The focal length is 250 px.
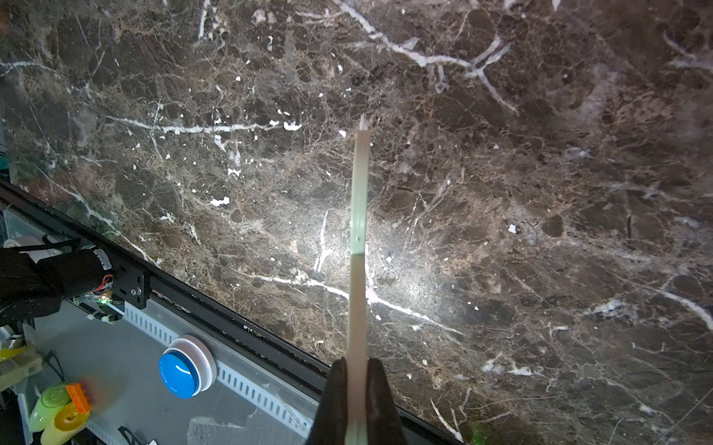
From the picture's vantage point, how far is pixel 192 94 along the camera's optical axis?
0.296 m

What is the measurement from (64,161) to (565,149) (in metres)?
0.663

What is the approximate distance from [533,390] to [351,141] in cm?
29.0

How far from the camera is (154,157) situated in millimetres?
336

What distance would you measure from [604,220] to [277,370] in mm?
390

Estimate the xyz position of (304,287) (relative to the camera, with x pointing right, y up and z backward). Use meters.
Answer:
(-0.060, -0.064, -0.306)

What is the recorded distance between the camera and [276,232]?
301 mm

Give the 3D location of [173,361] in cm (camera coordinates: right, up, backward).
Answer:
(-26.2, -17.6, -36.4)

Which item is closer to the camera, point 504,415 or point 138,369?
point 504,415

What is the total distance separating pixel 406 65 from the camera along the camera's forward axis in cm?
21.8

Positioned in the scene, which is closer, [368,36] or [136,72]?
[368,36]

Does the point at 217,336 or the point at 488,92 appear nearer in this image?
the point at 488,92

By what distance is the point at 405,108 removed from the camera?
226mm

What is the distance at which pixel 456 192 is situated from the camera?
0.228 metres

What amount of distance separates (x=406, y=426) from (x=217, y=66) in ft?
1.450

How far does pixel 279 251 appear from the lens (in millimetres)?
306

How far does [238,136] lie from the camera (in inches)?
11.37

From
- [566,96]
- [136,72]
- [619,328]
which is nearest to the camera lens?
[566,96]

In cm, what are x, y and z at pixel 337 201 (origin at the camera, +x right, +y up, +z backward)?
(-1.8, 2.9, -26.8)

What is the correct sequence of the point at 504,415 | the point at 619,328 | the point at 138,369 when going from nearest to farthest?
the point at 619,328 → the point at 504,415 → the point at 138,369

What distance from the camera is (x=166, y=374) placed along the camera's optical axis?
0.372m

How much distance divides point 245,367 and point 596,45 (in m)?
0.491

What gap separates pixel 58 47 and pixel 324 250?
46.1cm
